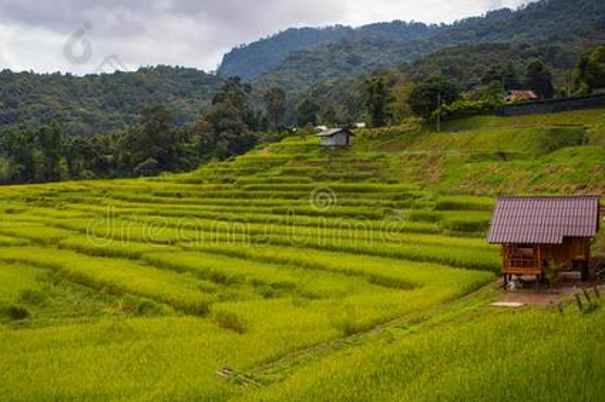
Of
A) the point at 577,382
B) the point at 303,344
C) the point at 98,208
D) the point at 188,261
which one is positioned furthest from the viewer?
the point at 98,208

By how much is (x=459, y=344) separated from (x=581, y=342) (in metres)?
2.04

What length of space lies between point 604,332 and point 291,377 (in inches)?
196

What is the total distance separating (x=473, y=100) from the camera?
6222 cm

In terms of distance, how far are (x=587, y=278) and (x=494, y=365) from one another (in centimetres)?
1098

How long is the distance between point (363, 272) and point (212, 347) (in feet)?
29.1

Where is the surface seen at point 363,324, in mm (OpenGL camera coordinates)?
(1448, -2942, -14466)

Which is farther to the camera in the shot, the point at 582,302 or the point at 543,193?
the point at 543,193

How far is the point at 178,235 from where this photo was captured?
99.0 ft

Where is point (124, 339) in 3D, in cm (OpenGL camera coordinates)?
(-411, -321, -1355)

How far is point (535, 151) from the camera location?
39327 millimetres

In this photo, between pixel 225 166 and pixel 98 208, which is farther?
pixel 225 166

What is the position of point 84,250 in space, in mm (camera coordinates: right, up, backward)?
(-10147, -2287, -27305)

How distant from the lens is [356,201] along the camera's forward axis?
3576 centimetres

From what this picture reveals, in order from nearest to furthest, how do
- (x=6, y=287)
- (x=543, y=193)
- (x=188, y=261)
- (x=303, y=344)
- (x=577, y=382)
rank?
(x=577, y=382) < (x=303, y=344) < (x=6, y=287) < (x=188, y=261) < (x=543, y=193)

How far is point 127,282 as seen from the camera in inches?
783

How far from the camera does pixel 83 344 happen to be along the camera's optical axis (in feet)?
43.8

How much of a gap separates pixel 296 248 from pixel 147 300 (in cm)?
889

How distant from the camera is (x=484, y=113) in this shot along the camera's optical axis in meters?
53.6

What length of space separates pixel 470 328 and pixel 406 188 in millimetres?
25595

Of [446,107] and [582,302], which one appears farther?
[446,107]

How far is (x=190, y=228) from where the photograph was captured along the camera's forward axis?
3258 cm

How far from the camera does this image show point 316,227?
30.6 meters
